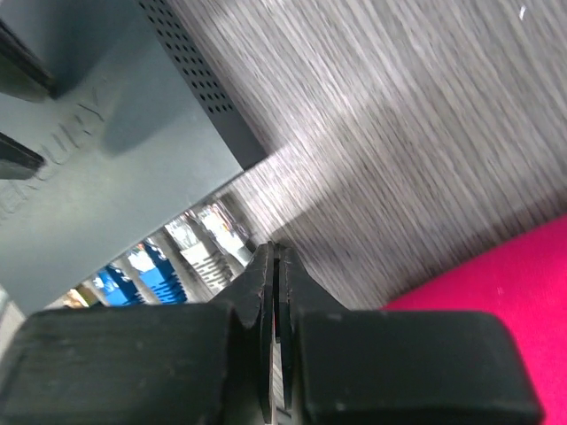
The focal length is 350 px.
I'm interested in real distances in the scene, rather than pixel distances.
Measured point to point, pixel 487,189 and pixel 532,222 are 0.019 m apart.
Comparing how far pixel 24,303 and pixel 506,311 are from the camera, the farther is pixel 24,303.
Measured from the camera, pixel 161,158 is 0.124 m away.
Pixel 487,189 lies at roughly 0.119 m from the camera.
Measured from the camera, pixel 270,43 is 0.124 m away.
